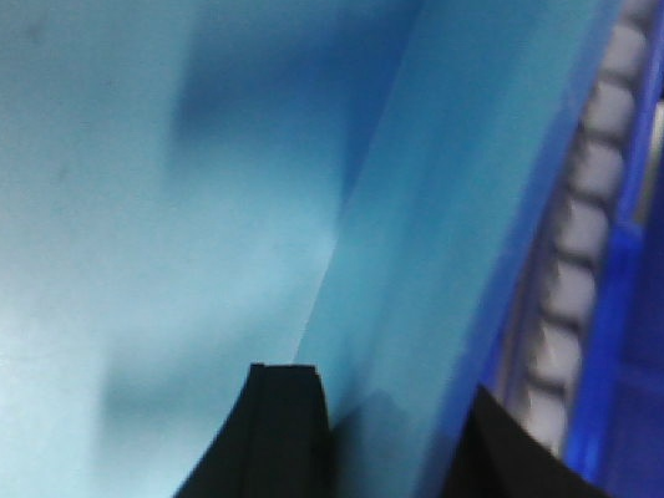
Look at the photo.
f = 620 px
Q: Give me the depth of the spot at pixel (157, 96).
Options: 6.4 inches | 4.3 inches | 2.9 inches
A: 6.4 inches
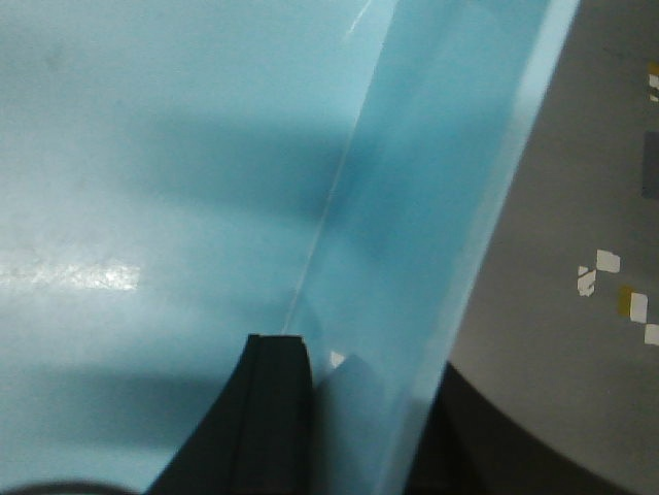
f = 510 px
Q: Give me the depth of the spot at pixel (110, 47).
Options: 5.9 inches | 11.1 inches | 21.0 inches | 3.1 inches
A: 5.9 inches
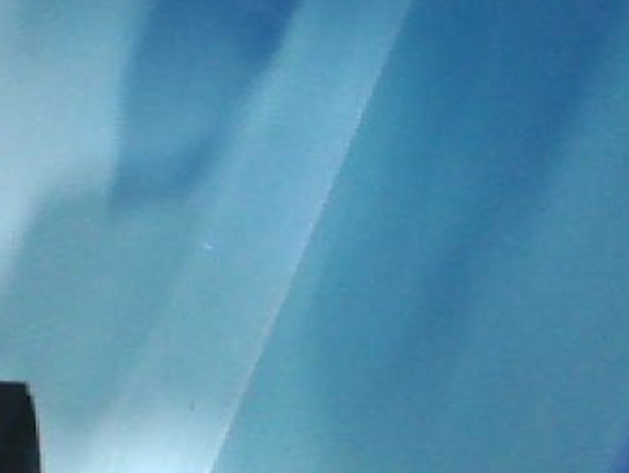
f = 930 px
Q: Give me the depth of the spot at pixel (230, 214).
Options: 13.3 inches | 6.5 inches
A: 6.5 inches
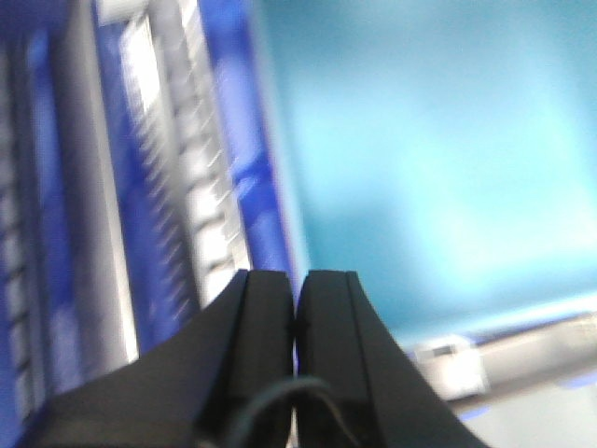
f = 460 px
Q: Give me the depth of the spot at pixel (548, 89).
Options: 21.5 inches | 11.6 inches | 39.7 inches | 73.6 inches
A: 11.6 inches
